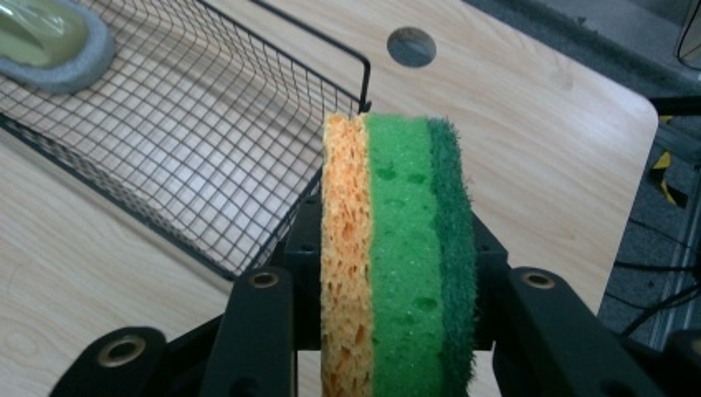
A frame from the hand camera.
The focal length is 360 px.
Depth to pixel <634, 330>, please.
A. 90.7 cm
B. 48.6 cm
A
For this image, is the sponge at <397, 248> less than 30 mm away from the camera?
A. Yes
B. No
B
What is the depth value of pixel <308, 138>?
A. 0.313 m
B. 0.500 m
A
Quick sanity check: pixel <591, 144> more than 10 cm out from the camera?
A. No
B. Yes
B
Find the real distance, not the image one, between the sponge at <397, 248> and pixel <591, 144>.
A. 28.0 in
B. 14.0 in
B
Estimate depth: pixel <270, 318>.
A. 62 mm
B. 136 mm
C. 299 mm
A
